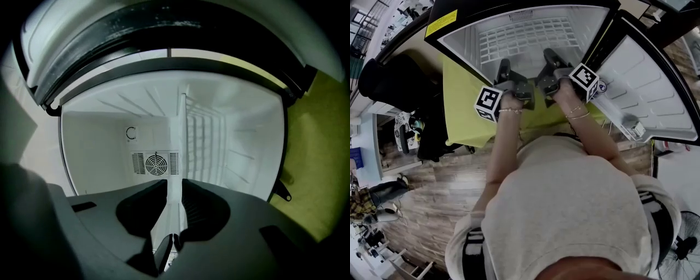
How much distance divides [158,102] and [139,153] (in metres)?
0.219

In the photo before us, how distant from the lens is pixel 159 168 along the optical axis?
0.292 meters

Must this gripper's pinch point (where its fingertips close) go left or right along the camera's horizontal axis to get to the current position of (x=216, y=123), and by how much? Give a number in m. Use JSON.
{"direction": "right", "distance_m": 0.150}

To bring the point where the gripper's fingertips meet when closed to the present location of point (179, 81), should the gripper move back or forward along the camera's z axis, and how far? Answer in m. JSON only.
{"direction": "back", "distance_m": 0.025}

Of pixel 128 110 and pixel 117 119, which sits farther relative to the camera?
pixel 117 119

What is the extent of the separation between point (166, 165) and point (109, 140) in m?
0.213

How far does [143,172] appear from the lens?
29.9cm

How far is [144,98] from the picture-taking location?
0.121 meters

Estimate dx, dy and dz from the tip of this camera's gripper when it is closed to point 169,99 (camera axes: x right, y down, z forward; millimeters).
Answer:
(-1, -117, 25)

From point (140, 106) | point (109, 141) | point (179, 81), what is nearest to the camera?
point (179, 81)

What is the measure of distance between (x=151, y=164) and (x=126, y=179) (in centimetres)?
12.8

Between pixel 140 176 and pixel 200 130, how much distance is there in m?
0.288

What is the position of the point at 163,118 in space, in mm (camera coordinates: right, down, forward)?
(-35, -67, 275)

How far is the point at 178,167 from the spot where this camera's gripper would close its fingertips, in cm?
19.6

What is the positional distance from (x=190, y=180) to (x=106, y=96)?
0.166m

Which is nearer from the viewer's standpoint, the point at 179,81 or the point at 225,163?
the point at 179,81

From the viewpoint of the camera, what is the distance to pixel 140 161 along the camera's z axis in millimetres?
295

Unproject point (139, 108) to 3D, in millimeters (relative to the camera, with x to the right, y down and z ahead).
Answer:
(-73, -64, 163)

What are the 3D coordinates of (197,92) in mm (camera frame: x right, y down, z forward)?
(33, -65, 108)

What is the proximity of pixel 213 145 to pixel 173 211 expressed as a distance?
288mm

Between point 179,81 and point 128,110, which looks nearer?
point 179,81

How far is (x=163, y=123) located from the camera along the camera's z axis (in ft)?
0.915

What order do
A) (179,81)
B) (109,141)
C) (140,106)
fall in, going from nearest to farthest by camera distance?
(179,81) < (140,106) < (109,141)

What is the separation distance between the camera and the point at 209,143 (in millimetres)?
271

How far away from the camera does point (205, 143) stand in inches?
10.69

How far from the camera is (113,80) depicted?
0.245 ft

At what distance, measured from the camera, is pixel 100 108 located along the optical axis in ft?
0.416
